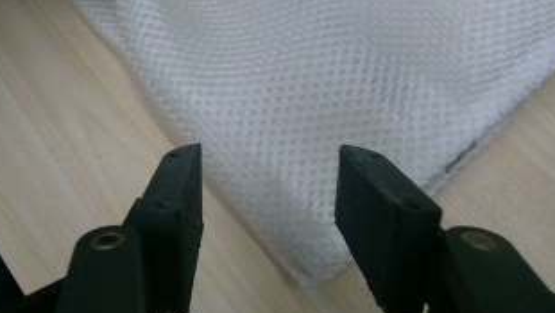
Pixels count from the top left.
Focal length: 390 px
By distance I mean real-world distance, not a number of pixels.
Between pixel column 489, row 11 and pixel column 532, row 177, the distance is 69 mm.
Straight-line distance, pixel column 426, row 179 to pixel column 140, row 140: 116 mm.
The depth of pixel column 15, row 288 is 163 mm.
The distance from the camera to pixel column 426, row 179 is 153 mm.
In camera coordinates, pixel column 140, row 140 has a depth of 162 mm.
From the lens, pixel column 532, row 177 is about 157 mm away.
